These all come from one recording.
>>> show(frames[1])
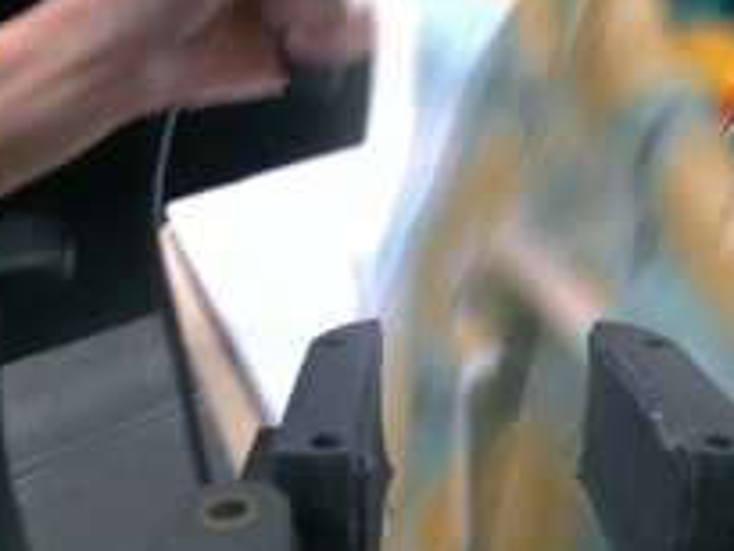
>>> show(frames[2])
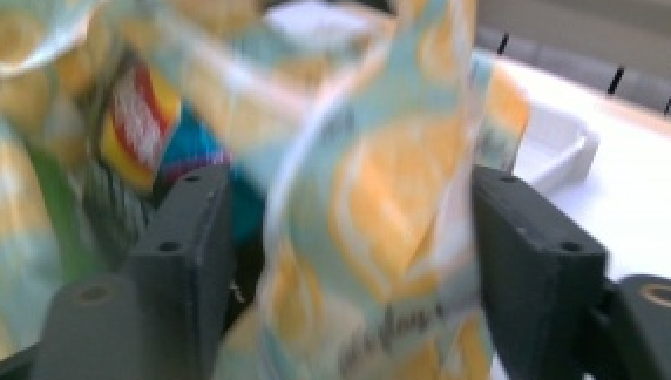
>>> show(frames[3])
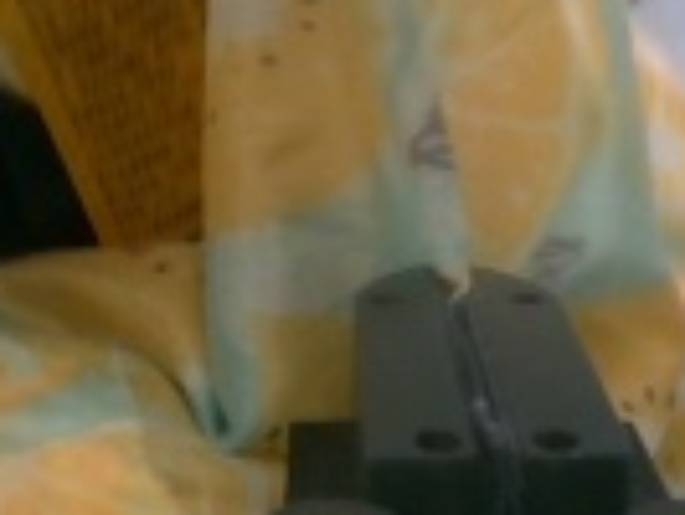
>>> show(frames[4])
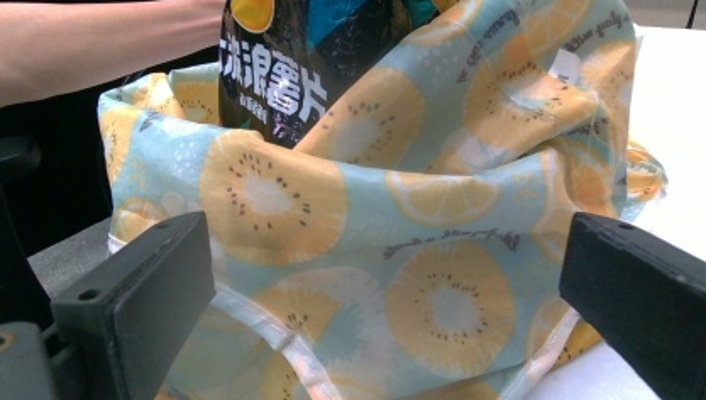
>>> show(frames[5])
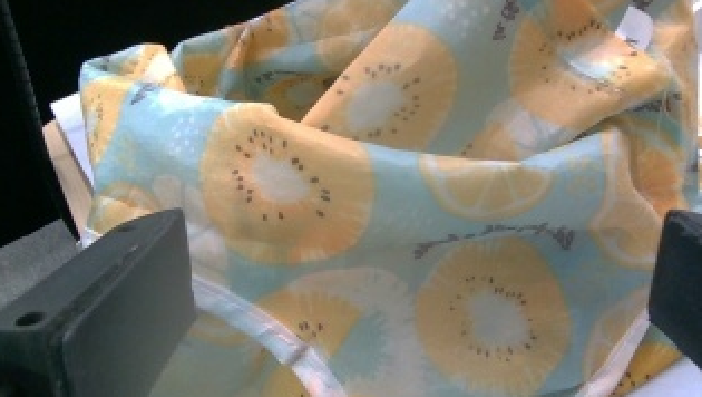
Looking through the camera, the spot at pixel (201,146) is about 12.7 cm away.
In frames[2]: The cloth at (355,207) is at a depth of 8.1 cm.
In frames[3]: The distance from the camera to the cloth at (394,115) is 11.2 cm.
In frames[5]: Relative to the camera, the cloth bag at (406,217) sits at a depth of 12.3 cm.
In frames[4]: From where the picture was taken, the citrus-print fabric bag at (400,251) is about 11.5 cm away.
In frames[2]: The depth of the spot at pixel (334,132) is 8.7 cm.
